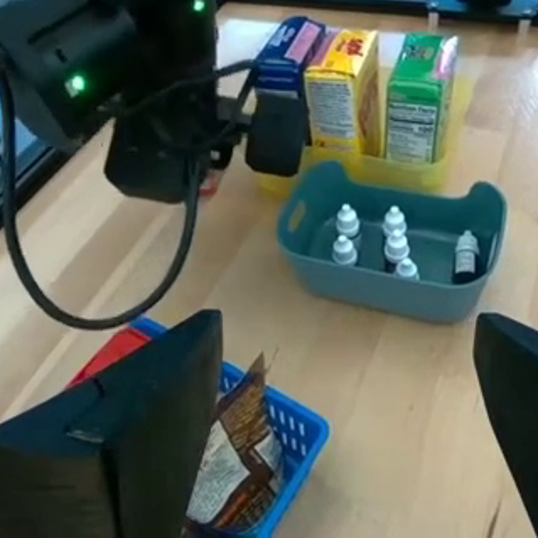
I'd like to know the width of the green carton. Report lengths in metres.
0.043 m
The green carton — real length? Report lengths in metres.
0.097 m
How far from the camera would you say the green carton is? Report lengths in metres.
0.385 m
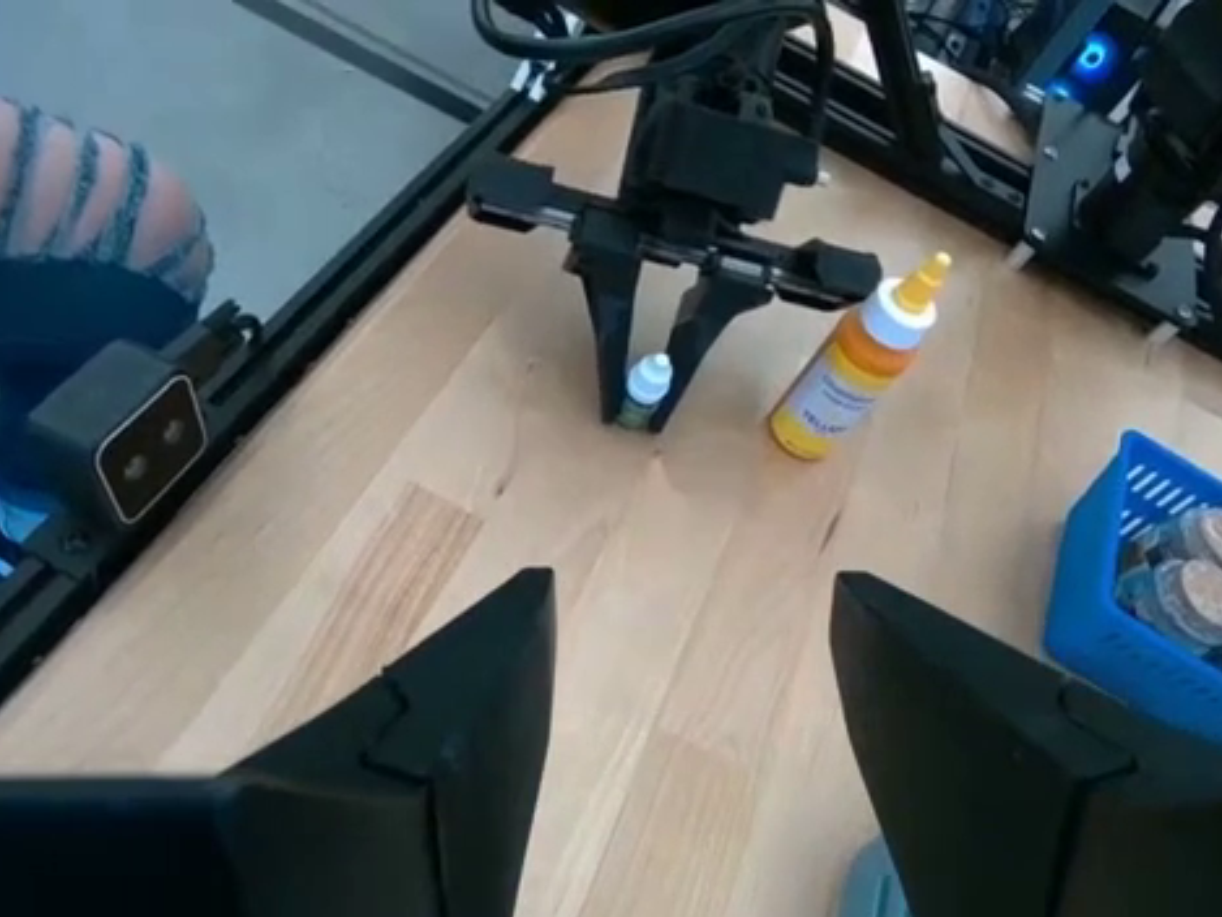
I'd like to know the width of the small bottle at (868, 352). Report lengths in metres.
0.031 m
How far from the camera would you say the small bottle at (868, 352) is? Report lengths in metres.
0.349 m
